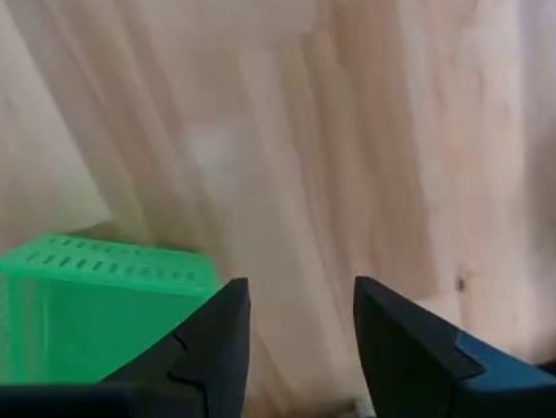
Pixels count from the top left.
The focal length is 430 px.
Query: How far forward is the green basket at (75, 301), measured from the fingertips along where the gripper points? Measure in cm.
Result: 11.9 cm
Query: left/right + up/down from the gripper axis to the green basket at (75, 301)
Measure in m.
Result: 0.120 m left / 0.073 m down
